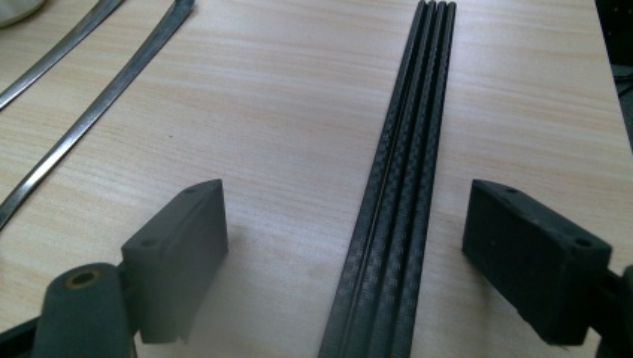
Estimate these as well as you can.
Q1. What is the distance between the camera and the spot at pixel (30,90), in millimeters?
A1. 141 mm

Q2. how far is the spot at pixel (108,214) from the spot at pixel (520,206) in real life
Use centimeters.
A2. 12.5 cm

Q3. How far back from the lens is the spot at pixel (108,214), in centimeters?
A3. 11.2 cm

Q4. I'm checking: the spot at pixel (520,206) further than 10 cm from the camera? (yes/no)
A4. no

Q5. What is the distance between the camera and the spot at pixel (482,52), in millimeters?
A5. 149 mm

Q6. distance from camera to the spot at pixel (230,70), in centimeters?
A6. 14.5 cm

